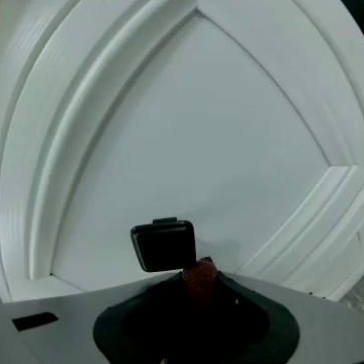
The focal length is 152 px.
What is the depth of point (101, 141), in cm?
6.2
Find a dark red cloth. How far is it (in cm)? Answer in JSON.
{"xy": [199, 275], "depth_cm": 9.3}
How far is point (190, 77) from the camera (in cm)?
5.7
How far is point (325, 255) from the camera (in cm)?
9.6
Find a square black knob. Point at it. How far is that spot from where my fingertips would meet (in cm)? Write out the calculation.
Where the fingertips would meet: at (186, 270), depth ≈ 10.7 cm
Square black knob: at (163, 245), depth ≈ 7.1 cm
Forward = object depth - fingertip depth = 7.1 - 10.7 = -3.6 cm
Right of the fingertips ≈ -0.9 cm
Down from the fingertips ≈ -3.1 cm
Total distance = √(forward² + right² + down²) = √((-3.6)² + (-0.9)² + (-3.1)²) = 4.8 cm
